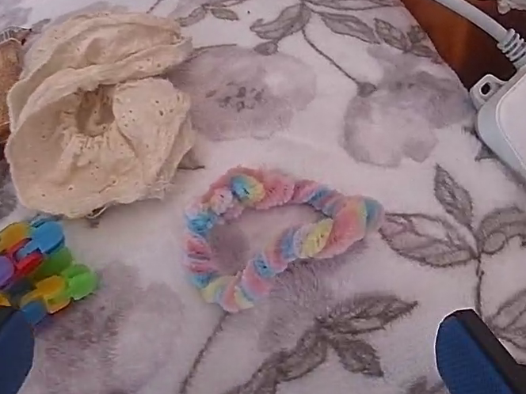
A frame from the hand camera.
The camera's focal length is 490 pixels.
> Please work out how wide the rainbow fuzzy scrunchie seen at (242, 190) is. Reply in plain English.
About 6.0 cm.
